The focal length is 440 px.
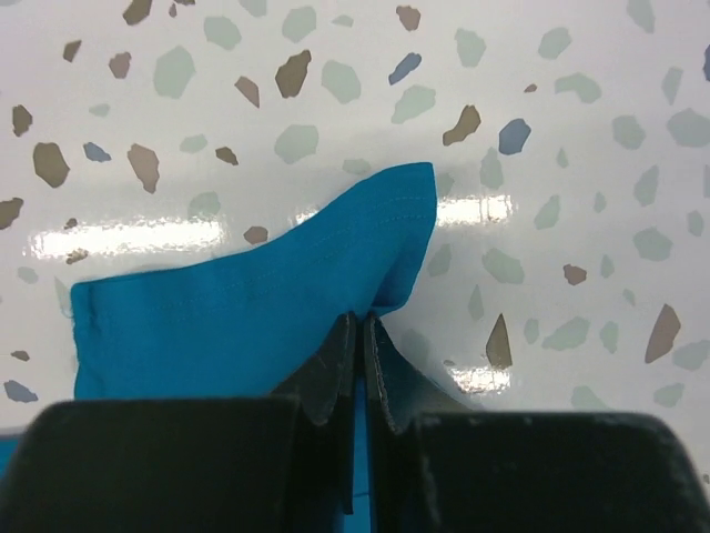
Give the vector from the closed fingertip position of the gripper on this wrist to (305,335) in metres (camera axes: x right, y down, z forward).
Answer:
(-0.024, 0.009, 0.038)

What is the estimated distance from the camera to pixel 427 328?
0.638 ft

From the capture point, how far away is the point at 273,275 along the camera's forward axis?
0.614 feet

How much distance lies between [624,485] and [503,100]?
179mm

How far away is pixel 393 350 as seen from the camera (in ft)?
0.36

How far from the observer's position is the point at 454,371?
197mm

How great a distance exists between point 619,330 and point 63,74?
263 mm

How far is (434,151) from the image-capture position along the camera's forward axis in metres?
0.18

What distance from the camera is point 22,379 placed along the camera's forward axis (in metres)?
0.20

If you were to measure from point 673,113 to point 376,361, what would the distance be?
17.5 cm

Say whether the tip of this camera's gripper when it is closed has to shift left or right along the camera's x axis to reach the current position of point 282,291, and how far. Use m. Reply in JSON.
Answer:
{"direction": "left", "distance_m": 0.034}

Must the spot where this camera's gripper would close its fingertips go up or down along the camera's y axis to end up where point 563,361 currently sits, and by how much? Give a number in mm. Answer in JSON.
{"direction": "down", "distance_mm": 22}

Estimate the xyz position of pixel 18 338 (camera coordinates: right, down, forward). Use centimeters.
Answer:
(-15.5, 2.9, 19.4)

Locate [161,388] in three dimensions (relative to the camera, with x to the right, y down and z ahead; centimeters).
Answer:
(-9.0, 5.1, 19.3)

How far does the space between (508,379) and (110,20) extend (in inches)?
8.96

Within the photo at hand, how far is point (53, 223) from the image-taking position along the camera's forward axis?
0.613 ft

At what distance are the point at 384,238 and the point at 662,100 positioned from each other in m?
0.13

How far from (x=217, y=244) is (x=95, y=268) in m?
0.06

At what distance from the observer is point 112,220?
18.7 cm

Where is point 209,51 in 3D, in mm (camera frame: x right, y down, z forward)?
(-63, -91, 177)

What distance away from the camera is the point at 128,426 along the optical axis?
0.106 ft

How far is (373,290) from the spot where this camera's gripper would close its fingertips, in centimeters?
2.8
